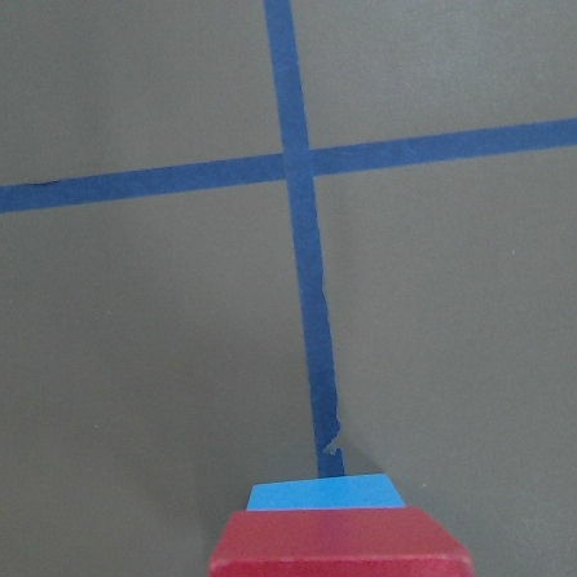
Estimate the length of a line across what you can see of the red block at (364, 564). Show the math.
Physical size ≈ 5.3 cm
Endpoints: (211, 564), (471, 564)
Apparent size = 471 - 211 = 260 px
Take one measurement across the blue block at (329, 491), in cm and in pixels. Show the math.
Physical size ≈ 5.0 cm
Endpoints: (251, 493), (396, 490)
Apparent size = √((396 - 251)² + (493 - 490)²) = 145 px
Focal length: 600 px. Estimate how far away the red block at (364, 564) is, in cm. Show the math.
Depth = focal length · physical size / apparent size = 600 · 5.3 / 260 = 12.2 cm
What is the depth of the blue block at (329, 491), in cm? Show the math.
Depth = focal length · physical size / apparent size = 600 · 5.0 / 145 = 20.7 cm
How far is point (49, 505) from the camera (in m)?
0.222
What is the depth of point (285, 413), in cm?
22.0
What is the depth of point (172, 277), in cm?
22.2
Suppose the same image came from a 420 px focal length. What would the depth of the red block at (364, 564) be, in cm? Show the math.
Depth = focal length · physical size / apparent size = 420 · 5.3 / 260 = 8.6 cm
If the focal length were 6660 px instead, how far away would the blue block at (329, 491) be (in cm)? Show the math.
Depth = focal length · physical size / apparent size = 6660 · 5.0 / 145 = 229.7 cm
